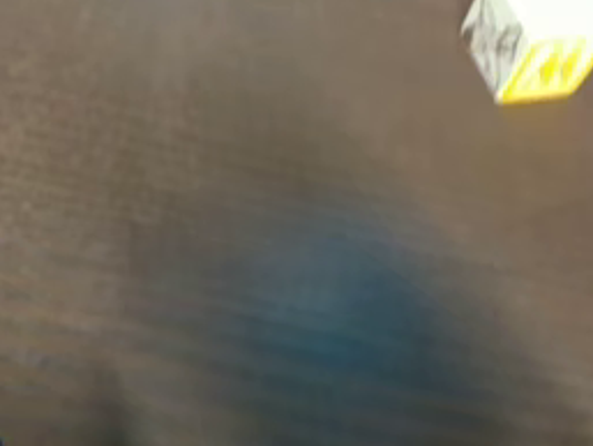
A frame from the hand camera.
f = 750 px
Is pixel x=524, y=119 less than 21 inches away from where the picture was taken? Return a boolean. true
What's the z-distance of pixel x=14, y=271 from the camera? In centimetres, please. I'd estimate 17.2 centimetres.
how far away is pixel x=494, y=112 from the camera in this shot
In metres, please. That's 0.226 metres.
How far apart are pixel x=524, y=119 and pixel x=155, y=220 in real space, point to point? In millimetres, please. Around 117 millimetres.
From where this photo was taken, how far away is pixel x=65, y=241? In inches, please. Depth: 7.0 inches.
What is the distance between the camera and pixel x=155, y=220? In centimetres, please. Close to 18.5 centimetres.
